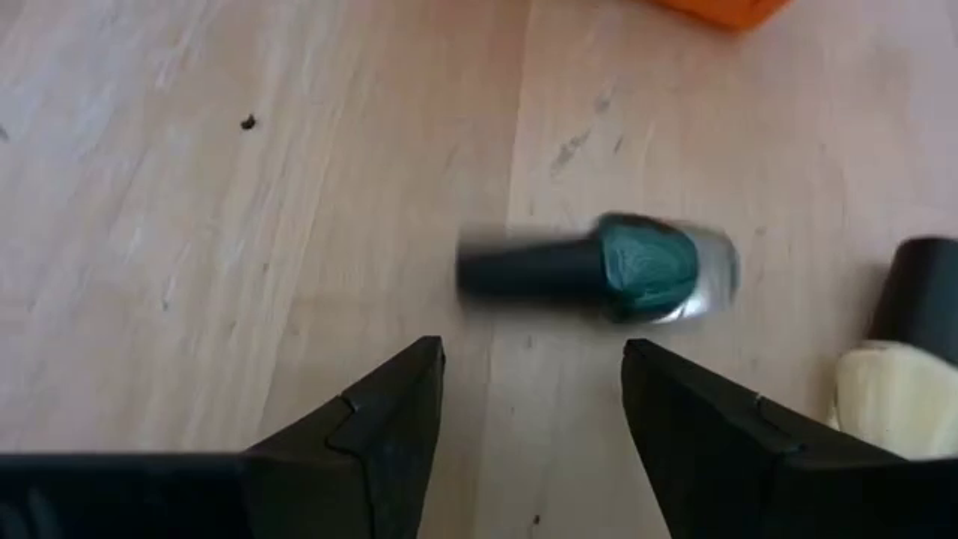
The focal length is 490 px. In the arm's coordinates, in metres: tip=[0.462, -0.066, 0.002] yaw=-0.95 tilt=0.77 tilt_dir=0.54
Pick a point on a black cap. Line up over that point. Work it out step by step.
Black cap: at (916, 313)
Going straight down, the gripper lands at: (529, 355)
Gap right in the picture ≈ 0.080 m
Gap up in the picture ≈ 0.008 m
Picture right, in the arm's axes = (cos(yaw), sin(yaw)) = (cos(-0.95), sin(-0.95)) = (0.582, -0.813)
Picture up, in the arm's axes = (-sin(yaw), cos(yaw)) = (0.813, 0.582)
Move = gap right · picture right + gap up · picture up = 0.080 · (0.582, -0.813) + 0.008 · (0.813, 0.582) = (0.053, -0.060) m
Target = tip + move = (0.462, -0.066) + (0.053, -0.060) = (0.515, -0.126) m
Length of the move = √(0.053² + (-0.060)²) = 0.080 m
Lined up to begin with (within 0.02 m)? 0.080 ≥ 0.02, so no
